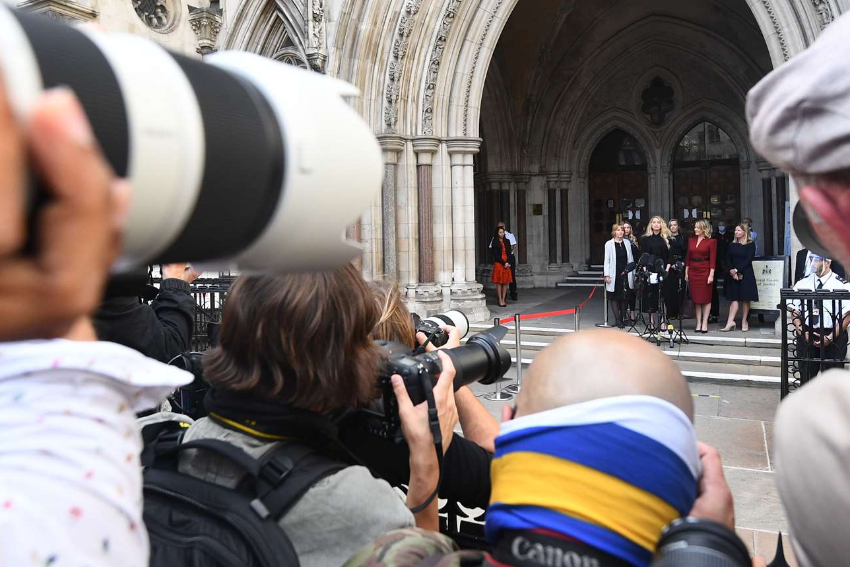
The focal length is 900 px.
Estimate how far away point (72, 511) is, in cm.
62.9
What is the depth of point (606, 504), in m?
0.786
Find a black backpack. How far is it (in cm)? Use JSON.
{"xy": [225, 560], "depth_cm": 96.3}
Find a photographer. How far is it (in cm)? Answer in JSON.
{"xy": [543, 525], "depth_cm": 79.4}
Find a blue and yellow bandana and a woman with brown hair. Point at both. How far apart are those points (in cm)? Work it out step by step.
Blue and yellow bandana: at (595, 473), depth ≈ 79.0 cm
Woman with brown hair: at (298, 396), depth ≈ 114.3 cm
Difference across the image ≈ 32.8 cm
Depth difference = 114.3 - 79.0 = 35.3 cm
Distance = √(difference across the image² + depth difference²) = √(32.8² + 35.3²) = 48.2 cm
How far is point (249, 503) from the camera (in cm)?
102.1
